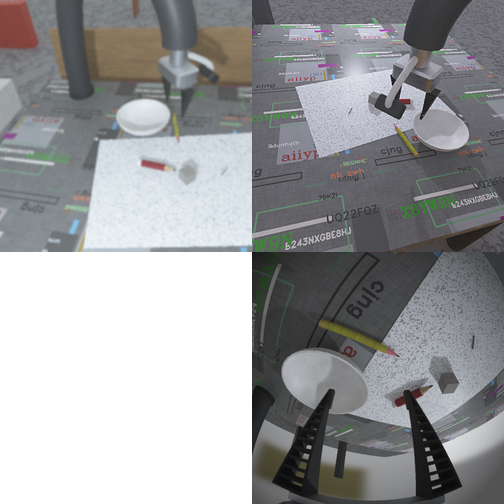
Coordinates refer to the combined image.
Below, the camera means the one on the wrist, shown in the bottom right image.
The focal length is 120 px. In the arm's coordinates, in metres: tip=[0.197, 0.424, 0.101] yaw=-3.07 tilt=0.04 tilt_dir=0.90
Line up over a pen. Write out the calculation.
Pen: pixel (356, 336)
Spot straight below the gripper: (371, 345)
Gap right in the picture ~ -0.020 m
Gap up in the picture ~ 0.019 m
Picture right, in the arm's axes = (cos(yaw), sin(yaw)) = (cos(-3.07), sin(-3.07)) = (-0.997, -0.072)
Picture up, in the arm's axes = (-sin(yaw), cos(yaw)) = (0.072, -0.997)
Move = gap right * picture right + gap up * picture up = -0.020 * (-0.997, -0.072) + 0.019 * (0.072, -0.997) = (0.021, -0.018) m
Target = tip + move = (0.197, 0.424) + (0.021, -0.018) = (0.218, 0.406) m
Distance to move = sqrt(0.021**2 + (-0.018)**2) = 0.028 m
Already lined up (within 0.02 m)? 0.028 >= 0.02, so no
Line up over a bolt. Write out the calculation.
Bolt: pixel (473, 342)
Spot straight below the gripper: (371, 345)
Gap right in the picture ~ 0.176 m
Gap up in the picture ~ 0.028 m
Picture right, in the arm's axes = (cos(yaw), sin(yaw)) = (cos(-3.07), sin(-3.07)) = (-0.997, -0.072)
Picture up, in the arm's axes = (-sin(yaw), cos(yaw)) = (0.072, -0.997)
Move = gap right * picture right + gap up * picture up = 0.176 * (-0.997, -0.072) + 0.028 * (0.072, -0.997) = (-0.173, -0.041) m
Target = tip + move = (0.197, 0.424) + (-0.173, -0.041) = (0.024, 0.383) m
Distance to move = sqrt((-0.173)**2 + (-0.041)**2) = 0.178 m
Already lined up (within 0.02 m)? 0.178 >= 0.02, so no
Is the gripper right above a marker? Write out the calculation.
Marker: pixel (415, 394)
Spot straight below the gripper: (371, 345)
Gap right in the picture ~ 0.091 m
Gap up in the picture ~ -0.093 m
Picture right, in the arm's axes = (cos(yaw), sin(yaw)) = (cos(-3.07), sin(-3.07)) = (-0.997, -0.072)
Picture up, in the arm's axes = (-sin(yaw), cos(yaw)) = (0.072, -0.997)
Move = gap right * picture right + gap up * picture up = 0.091 * (-0.997, -0.072) + (-0.093) * (0.072, -0.997) = (-0.097, 0.086) m
Target = tip + move = (0.197, 0.424) + (-0.097, 0.086) = (0.100, 0.510) m
Distance to move = sqrt((-0.097)**2 + 0.086**2) = 0.130 m
Lined up (within 0.02 m)? 0.130 >= 0.02, so no
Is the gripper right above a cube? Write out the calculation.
Cube: pixel (448, 382)
Spot straight below the gripper: (371, 345)
Gap right in the picture ~ 0.139 m
Gap up in the picture ~ -0.047 m
Picture right, in the arm's axes = (cos(yaw), sin(yaw)) = (cos(-3.07), sin(-3.07)) = (-0.997, -0.072)
Picture up, in the arm's axes = (-sin(yaw), cos(yaw)) = (0.072, -0.997)
Move = gap right * picture right + gap up * picture up = 0.139 * (-0.997, -0.072) + (-0.047) * (0.072, -0.997) = (-0.142, 0.037) m
Target = tip + move = (0.197, 0.424) + (-0.142, 0.037) = (0.055, 0.461) m
Distance to move = sqrt((-0.142)**2 + 0.037**2) = 0.147 m
Lined up (within 0.02 m)? 0.147 >= 0.02, so no
